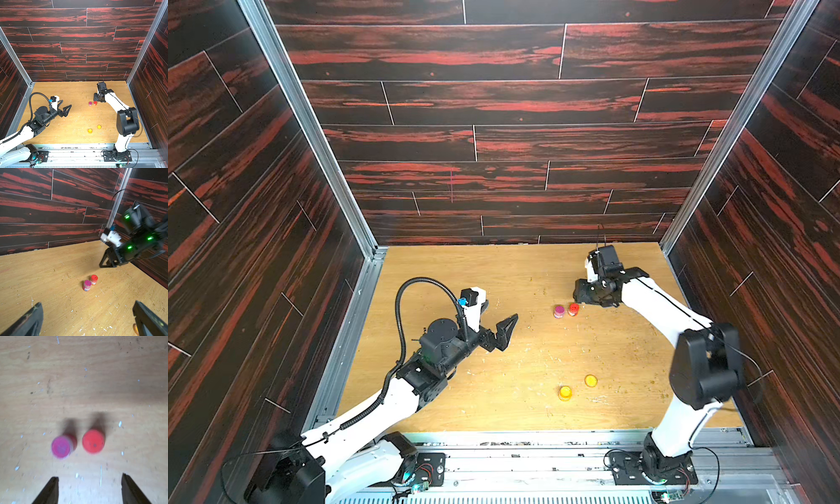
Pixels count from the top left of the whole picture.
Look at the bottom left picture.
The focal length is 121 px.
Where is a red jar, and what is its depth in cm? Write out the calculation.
Position in the image: (93, 441)
Edge pixels: (82, 441), (105, 441)
Apparent span = 105 - 82 = 23 px
Actual span ≈ 3.2 cm
Depth = focal length × actual span / apparent span = 121 × 3.2 / 23 = 16.8 cm
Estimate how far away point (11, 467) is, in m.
0.229
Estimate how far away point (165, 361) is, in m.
0.193
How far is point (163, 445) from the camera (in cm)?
18.9
